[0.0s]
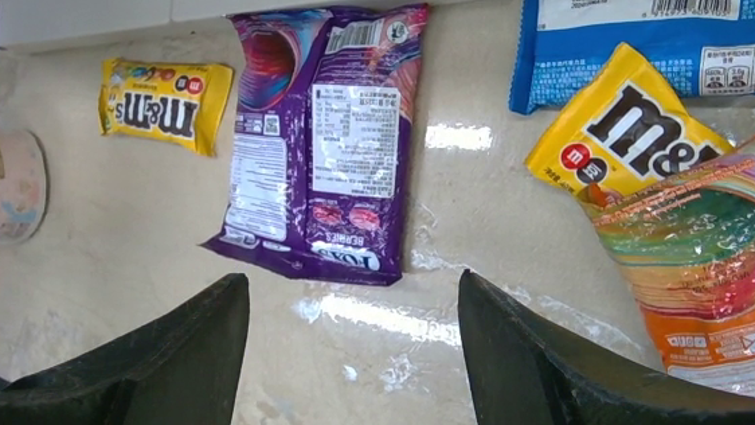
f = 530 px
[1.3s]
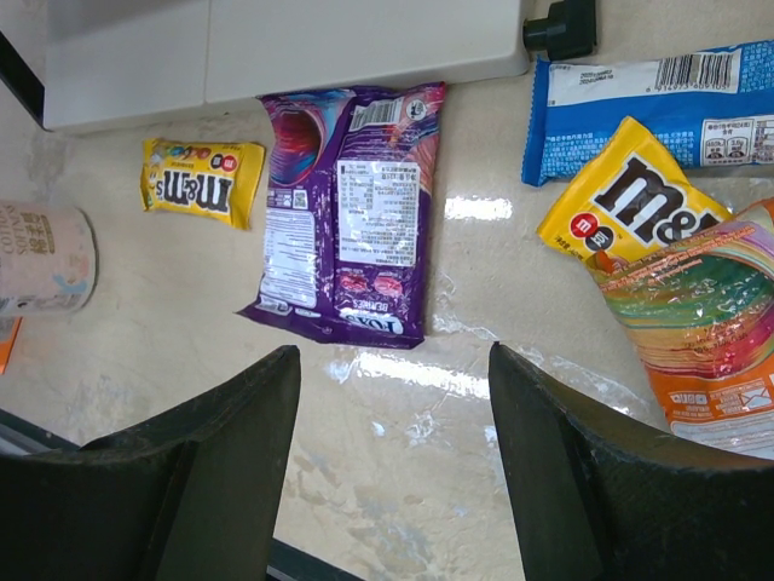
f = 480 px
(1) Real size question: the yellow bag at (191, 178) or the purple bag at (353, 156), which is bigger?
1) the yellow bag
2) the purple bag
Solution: 2) the purple bag
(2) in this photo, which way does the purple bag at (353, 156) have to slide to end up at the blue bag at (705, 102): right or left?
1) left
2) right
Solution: 2) right
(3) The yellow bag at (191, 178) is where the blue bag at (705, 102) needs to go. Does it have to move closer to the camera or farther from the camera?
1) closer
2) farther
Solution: 2) farther
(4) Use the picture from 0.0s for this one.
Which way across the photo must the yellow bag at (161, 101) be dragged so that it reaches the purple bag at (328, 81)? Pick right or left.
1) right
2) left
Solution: 1) right
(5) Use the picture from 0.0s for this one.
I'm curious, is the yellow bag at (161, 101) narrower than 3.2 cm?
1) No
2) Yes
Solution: 1) No
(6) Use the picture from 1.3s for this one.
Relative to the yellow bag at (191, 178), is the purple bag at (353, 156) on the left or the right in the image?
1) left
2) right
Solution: 2) right
